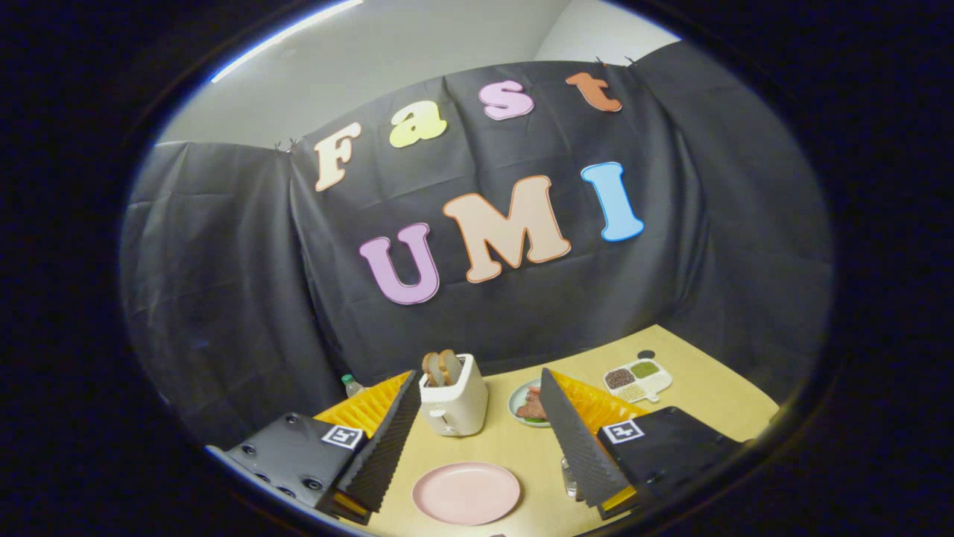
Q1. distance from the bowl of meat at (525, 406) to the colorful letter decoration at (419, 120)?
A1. Approx. 112.9 centimeters.

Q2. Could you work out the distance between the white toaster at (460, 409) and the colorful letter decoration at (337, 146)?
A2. Approx. 117.8 centimeters.

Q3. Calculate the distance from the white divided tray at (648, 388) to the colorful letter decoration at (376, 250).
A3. Approx. 97.7 centimeters.

